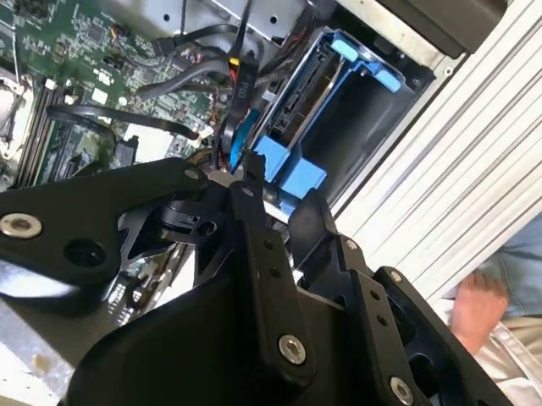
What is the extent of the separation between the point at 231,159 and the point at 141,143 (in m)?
0.133

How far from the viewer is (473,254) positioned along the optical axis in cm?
44.3

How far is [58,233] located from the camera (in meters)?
0.064

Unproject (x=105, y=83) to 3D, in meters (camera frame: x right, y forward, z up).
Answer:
(-0.163, 0.329, 0.118)

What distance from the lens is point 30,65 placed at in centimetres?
32.3

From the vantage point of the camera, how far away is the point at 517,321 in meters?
0.650

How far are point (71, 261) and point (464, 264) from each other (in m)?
0.496

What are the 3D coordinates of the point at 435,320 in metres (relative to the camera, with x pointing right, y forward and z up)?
(0.049, 0.099, -0.035)

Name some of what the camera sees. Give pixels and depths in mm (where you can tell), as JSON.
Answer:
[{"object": "blue wire", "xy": [239, 136]}, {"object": "disk", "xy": [302, 95], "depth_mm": 209}]

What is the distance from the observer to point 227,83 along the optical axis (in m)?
0.333

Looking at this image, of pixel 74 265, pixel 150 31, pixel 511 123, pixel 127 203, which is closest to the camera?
pixel 74 265

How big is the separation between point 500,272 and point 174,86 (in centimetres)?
71.9

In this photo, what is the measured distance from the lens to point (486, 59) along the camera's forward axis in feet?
1.091

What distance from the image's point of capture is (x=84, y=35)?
1.021ft

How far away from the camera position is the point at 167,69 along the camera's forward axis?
0.324 metres

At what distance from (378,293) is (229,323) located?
4.5 centimetres

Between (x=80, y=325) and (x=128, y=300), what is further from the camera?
(x=128, y=300)

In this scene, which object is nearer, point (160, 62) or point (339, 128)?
point (339, 128)
